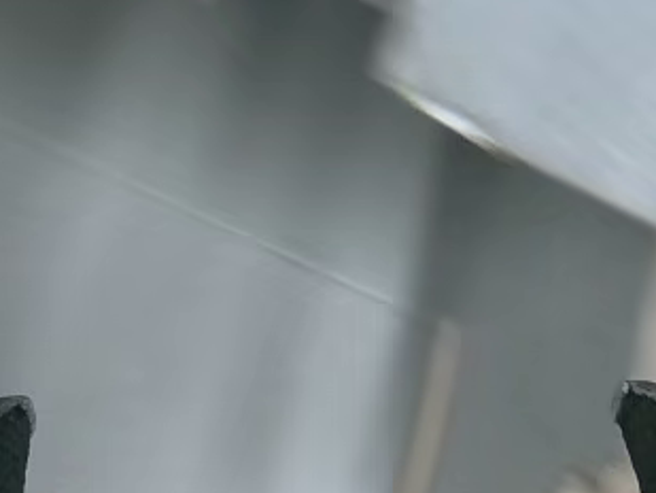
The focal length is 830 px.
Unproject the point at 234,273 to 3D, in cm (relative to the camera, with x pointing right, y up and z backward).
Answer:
(-2.3, -0.7, -20.8)

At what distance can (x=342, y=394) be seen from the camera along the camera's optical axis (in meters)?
0.210

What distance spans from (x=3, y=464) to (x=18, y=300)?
108 millimetres

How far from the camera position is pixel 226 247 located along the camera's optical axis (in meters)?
0.208

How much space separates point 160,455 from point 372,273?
2.83 inches

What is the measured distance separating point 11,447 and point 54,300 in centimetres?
10.5

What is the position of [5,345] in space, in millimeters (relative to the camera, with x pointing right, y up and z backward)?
(-74, -22, -184)

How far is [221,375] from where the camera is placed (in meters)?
0.201

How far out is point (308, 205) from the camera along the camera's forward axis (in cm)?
21.8

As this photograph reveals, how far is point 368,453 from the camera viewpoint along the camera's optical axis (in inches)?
8.19

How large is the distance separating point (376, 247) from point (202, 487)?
0.076 metres

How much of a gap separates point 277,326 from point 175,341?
0.026 metres

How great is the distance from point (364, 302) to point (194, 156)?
0.186 ft

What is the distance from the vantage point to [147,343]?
0.643 ft

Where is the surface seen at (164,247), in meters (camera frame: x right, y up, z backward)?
(-0.040, 0.000, -0.203)

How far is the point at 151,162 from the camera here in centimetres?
20.6

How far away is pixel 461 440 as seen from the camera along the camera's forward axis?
216mm

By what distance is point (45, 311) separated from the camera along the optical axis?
0.189m
